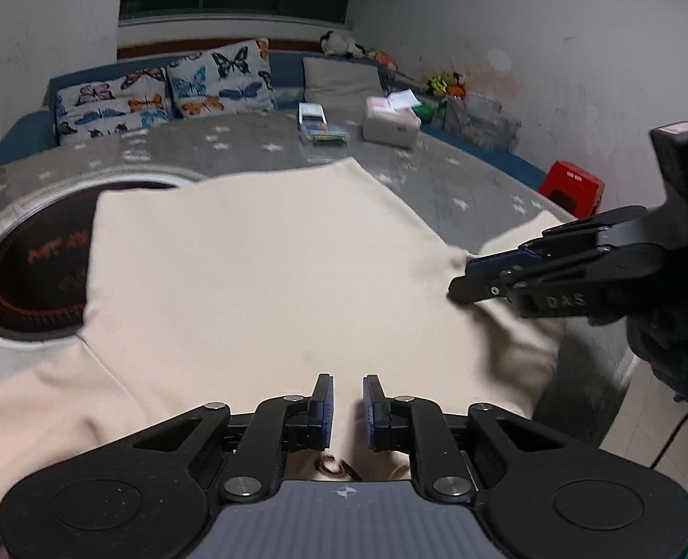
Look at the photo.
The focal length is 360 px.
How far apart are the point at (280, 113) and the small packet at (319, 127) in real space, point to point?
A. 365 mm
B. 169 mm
B. 169 mm
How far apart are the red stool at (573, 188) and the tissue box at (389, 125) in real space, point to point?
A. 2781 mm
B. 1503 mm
B. 1503 mm
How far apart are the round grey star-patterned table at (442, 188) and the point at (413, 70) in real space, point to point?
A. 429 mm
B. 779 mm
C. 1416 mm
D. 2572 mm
D. 2572 mm
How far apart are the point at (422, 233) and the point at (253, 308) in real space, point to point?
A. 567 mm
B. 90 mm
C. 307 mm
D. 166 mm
D. 166 mm
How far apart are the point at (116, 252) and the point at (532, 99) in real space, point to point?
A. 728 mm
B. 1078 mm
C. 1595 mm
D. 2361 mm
D. 2361 mm
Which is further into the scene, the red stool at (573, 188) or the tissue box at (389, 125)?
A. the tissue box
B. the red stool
B. the red stool
